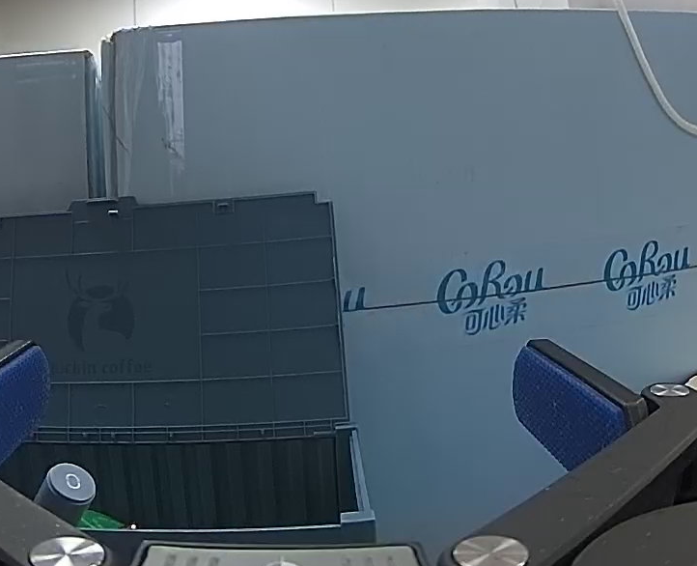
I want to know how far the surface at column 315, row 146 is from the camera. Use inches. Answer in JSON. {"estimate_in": 12.6}
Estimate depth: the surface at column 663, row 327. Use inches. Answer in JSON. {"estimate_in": 13.6}
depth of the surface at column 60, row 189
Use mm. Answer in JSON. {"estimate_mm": 327}
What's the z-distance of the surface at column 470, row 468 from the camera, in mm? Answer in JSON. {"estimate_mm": 334}
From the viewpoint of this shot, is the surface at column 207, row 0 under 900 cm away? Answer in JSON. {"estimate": true}
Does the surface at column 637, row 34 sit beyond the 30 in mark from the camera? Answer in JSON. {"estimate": false}
